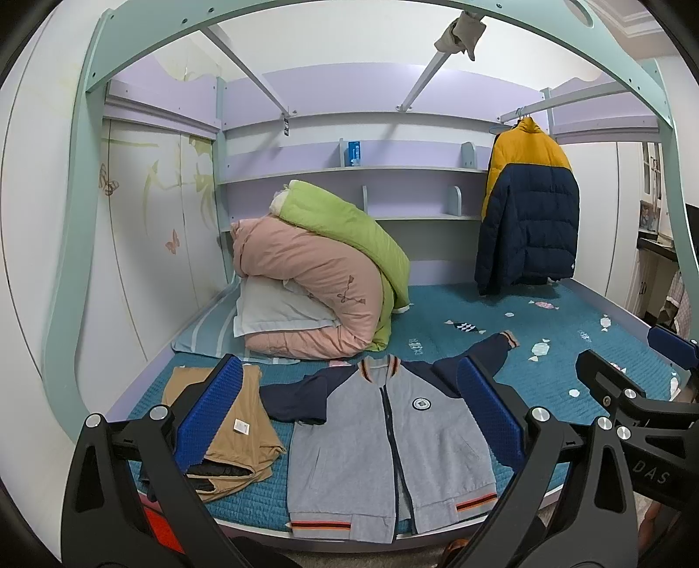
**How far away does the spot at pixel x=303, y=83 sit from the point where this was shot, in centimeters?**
104 centimeters

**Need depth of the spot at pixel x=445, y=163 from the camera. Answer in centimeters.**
118 centimeters

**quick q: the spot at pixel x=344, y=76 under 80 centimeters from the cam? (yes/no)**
No

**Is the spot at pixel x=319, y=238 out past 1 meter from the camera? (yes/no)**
No

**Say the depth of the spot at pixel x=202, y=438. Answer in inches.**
3 inches

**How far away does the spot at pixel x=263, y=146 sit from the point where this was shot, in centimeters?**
118 centimeters

